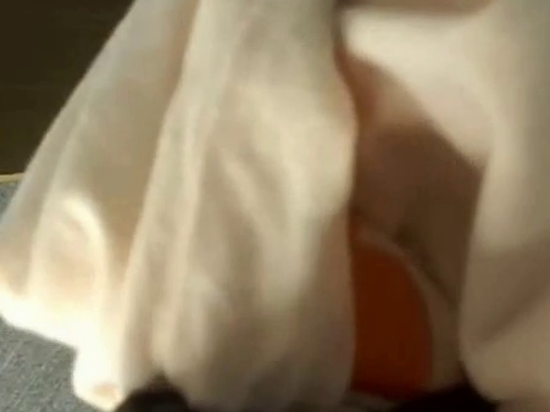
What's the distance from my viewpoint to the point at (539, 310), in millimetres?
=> 117 mm.
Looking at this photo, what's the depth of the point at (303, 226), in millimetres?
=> 120 mm.
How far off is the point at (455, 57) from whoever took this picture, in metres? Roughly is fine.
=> 0.11 m.
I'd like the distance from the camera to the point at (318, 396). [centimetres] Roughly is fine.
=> 13 cm.
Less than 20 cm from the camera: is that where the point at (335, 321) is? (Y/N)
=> Y.
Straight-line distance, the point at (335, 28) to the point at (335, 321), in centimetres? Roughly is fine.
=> 4 cm.
